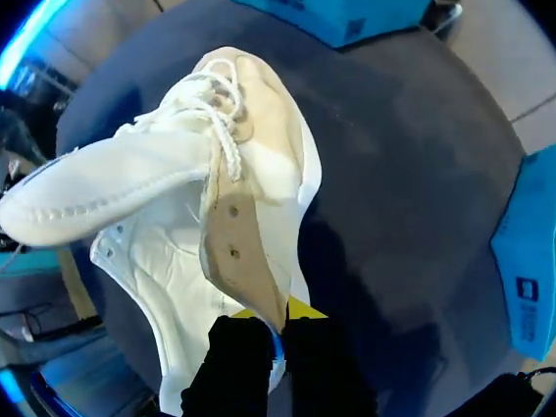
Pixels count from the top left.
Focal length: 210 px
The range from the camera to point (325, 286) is 0.223 m.
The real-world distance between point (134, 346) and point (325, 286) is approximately 0.343 m.
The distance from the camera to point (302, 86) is 0.256 m.
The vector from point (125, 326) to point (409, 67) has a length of 0.675 m.
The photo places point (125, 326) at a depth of 0.241 m.
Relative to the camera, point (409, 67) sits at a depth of 0.246 m.
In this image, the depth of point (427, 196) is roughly 0.221 m.
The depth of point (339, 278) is 0.222 m.
